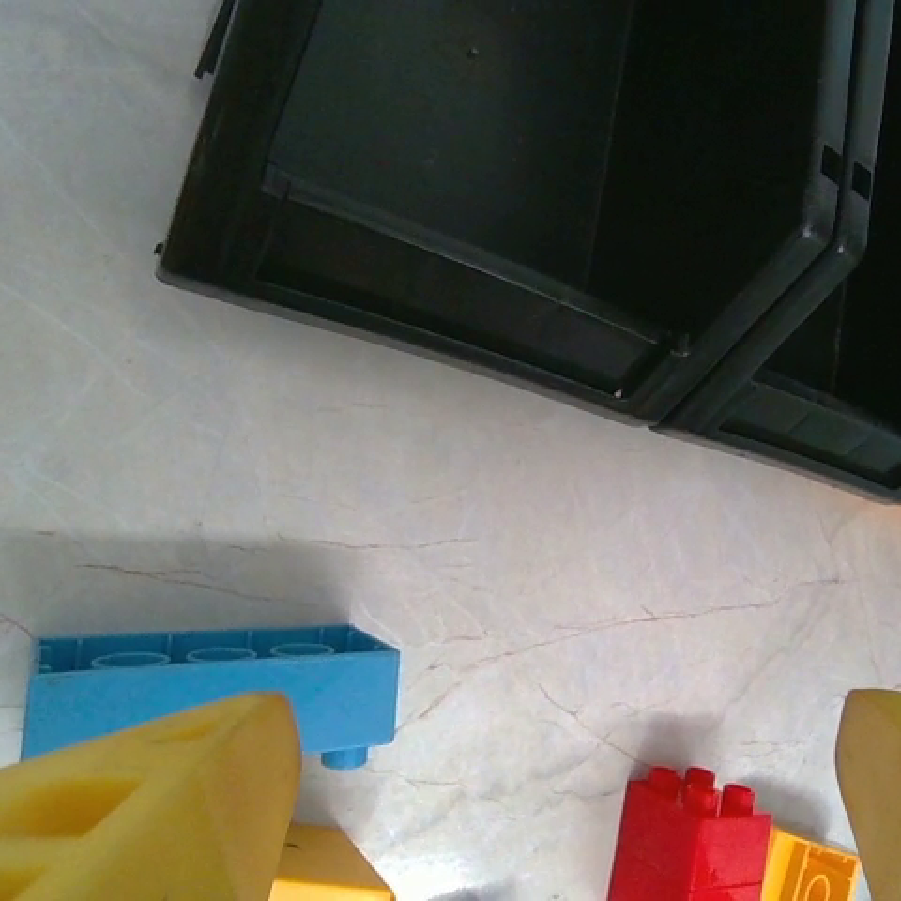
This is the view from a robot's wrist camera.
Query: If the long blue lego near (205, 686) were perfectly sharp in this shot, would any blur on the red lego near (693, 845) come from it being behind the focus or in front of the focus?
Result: behind the focus
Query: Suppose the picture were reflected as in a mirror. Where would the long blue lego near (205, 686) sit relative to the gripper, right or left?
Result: right
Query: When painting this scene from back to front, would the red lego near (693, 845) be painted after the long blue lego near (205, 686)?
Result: no
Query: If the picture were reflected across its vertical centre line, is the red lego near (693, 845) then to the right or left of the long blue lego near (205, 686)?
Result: left
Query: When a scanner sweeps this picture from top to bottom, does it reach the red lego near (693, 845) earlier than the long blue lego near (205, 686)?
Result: no
